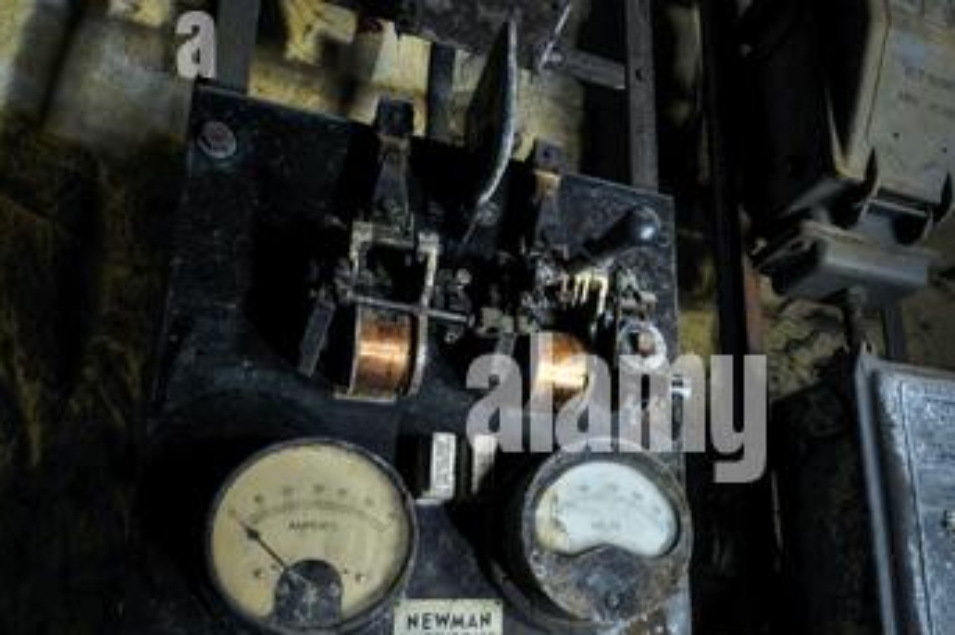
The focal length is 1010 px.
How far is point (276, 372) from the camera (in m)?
0.85
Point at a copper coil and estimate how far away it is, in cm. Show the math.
Position in the image: (381, 353)
Opposite edges: (378, 397), (387, 314)
Size in pixels = sqrt((387 - 378)**2 + (397 - 314)**2) = 83 px
Physical size ~ 6.9 cm
Distance from the camera = focal length * physical size / size in pixels = 1010 * 6.9 / 83 = 84.0 cm
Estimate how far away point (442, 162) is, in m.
0.95
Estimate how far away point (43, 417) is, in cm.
93.6
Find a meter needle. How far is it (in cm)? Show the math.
Position in the image: (273, 555)
Opposite edges: (231, 517), (317, 589)
Size in pixels = sqrt((317 - 231)**2 + (589 - 517)**2) = 112 px
Physical size ~ 8.7 cm
Distance from the camera = focal length * physical size / size in pixels = 1010 * 8.7 / 112 = 78.5 cm
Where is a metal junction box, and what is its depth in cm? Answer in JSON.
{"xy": [909, 539], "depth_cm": 96.5}
